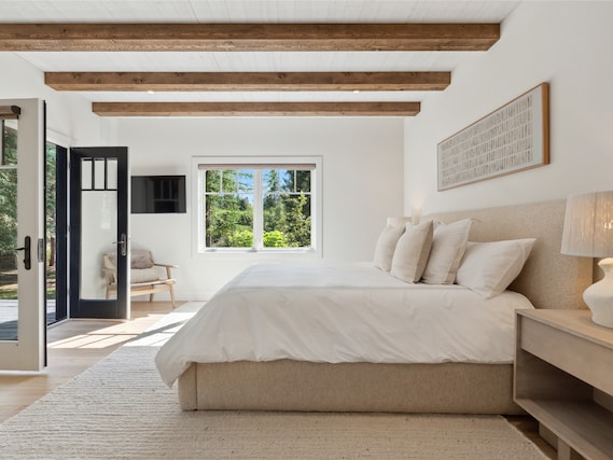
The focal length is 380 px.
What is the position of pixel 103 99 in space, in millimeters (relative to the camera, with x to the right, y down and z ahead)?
(-2528, -1626, 4590)

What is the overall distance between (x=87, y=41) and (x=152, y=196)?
2.60 m

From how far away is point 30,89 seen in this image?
3469mm

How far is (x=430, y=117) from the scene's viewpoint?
443 cm

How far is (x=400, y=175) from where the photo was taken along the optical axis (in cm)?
539

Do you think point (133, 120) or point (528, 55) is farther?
point (133, 120)

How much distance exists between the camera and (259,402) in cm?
207

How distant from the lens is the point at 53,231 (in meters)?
4.23

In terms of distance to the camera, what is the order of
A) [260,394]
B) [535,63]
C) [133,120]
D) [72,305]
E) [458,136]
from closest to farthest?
[260,394] → [535,63] → [458,136] → [72,305] → [133,120]

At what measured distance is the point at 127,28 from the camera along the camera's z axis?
277 centimetres

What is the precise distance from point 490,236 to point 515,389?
1.18 meters

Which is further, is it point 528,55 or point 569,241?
point 528,55

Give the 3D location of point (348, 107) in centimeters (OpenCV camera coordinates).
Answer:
(53, -155, 477)

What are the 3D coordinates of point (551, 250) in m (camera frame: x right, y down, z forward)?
(1.33, 0.11, 2.09)

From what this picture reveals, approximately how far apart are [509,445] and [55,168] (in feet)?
16.0

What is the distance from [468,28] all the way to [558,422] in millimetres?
2668

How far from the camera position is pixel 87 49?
2938 millimetres

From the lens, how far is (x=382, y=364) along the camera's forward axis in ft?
6.74

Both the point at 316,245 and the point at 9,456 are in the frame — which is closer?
the point at 9,456

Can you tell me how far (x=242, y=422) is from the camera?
198 centimetres

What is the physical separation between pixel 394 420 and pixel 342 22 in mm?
2703

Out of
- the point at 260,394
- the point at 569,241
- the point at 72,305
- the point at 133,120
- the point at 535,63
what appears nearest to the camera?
the point at 569,241

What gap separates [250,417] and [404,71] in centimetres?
345
